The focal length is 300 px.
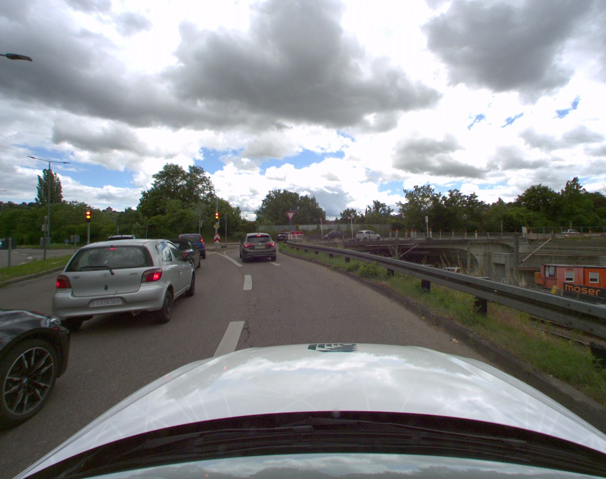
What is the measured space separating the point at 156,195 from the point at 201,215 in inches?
551

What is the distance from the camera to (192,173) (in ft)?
182

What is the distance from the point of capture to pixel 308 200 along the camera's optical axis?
77.2 meters

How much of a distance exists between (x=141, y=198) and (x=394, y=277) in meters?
61.9

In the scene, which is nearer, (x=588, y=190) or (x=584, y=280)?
(x=584, y=280)

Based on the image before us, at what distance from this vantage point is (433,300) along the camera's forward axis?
581 cm

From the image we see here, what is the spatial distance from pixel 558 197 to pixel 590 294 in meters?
46.0

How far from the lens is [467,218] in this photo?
59069 mm

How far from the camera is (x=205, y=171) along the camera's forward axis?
58.4 meters

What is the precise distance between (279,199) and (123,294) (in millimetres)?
73134

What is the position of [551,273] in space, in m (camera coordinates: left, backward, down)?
(-28.84, -32.32, 3.87)

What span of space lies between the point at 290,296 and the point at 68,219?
7683cm

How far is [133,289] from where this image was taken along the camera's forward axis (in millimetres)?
5161

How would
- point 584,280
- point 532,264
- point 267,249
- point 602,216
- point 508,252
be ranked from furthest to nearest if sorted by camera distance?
1. point 602,216
2. point 508,252
3. point 532,264
4. point 584,280
5. point 267,249

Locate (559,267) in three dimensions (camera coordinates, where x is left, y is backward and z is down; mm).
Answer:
(-28882, -31146, 3134)

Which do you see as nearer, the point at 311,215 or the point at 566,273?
the point at 566,273

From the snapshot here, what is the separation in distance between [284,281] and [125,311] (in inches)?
192

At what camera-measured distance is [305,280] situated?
31.5 ft

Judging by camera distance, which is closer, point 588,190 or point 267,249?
point 267,249

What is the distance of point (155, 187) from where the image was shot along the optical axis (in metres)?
54.5

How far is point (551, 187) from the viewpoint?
59.4 metres

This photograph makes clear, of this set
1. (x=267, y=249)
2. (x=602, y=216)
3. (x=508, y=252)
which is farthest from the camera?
(x=602, y=216)

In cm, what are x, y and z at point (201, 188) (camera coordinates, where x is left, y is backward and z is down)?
(1791, -5465, -912)
